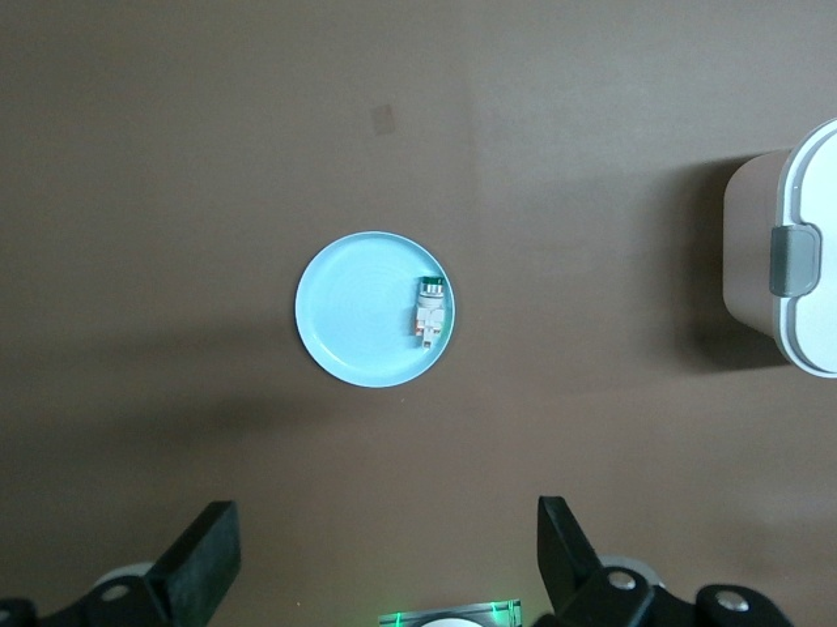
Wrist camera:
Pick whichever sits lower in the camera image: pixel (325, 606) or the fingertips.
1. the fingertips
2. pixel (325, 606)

2

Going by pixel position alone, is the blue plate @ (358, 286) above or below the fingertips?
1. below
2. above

2

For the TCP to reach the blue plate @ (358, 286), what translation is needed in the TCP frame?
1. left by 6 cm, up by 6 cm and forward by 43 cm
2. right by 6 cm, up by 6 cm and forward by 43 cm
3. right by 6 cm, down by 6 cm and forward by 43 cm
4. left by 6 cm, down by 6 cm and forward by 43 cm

1

